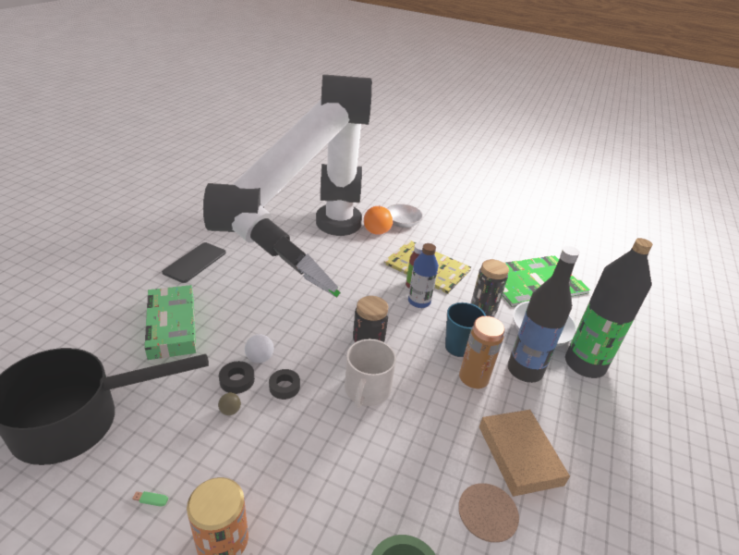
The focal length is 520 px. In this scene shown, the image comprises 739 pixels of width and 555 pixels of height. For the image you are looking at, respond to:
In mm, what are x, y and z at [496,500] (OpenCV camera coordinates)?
(206, 362, 839)

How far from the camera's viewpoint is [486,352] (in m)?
0.962

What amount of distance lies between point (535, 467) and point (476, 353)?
0.219 m

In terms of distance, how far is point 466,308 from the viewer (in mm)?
1098

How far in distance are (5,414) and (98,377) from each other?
0.145 meters

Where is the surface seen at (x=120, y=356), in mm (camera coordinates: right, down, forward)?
(-491, 156, 1020)

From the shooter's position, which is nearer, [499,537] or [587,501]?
[499,537]

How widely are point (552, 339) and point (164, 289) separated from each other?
2.678ft

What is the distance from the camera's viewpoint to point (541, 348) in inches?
39.22

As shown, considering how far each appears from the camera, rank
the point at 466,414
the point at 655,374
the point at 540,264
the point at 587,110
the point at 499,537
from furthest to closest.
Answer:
1. the point at 587,110
2. the point at 540,264
3. the point at 655,374
4. the point at 466,414
5. the point at 499,537

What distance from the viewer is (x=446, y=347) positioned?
1105 mm

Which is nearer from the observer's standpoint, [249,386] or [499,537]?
[499,537]

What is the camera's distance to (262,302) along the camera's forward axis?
118.4cm

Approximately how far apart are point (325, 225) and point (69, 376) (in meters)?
0.715

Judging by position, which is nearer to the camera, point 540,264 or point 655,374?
point 655,374

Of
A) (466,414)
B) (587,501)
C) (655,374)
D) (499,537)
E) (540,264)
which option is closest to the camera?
(499,537)

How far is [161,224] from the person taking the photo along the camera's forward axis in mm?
1402

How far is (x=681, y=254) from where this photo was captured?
59.09 inches

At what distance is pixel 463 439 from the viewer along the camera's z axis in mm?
932

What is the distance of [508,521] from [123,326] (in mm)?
833

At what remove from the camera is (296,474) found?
2.795 ft

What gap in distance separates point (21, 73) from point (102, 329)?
1.796 meters

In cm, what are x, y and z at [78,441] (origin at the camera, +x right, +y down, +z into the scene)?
(-46.6, 26.3, 83.1)
